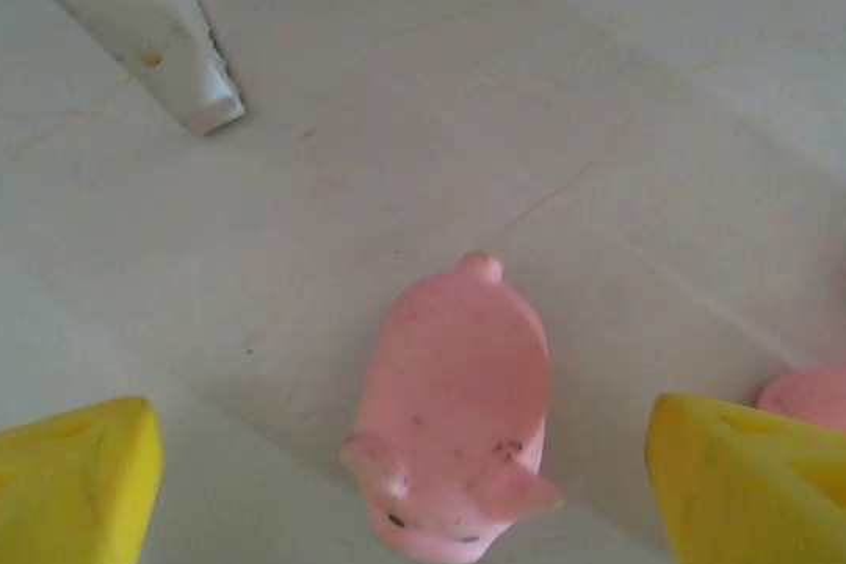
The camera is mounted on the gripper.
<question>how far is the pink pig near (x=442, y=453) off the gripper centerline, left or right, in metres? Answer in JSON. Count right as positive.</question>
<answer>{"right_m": 0.006}</answer>
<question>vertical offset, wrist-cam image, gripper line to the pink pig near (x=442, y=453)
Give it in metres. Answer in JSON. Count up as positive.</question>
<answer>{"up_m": -0.004}</answer>
